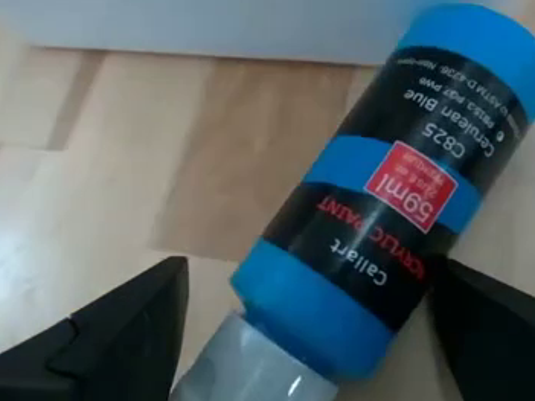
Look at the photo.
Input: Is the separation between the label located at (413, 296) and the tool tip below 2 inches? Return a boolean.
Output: True
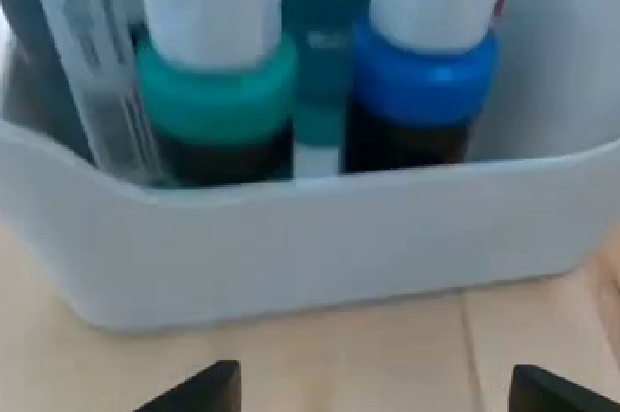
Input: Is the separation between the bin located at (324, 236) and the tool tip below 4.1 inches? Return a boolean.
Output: True
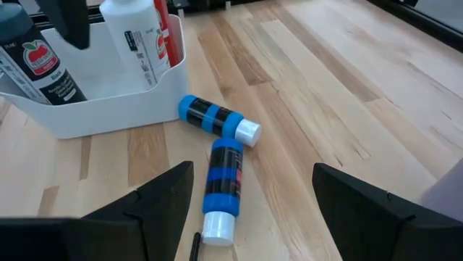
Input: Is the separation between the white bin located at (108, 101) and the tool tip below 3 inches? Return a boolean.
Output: False
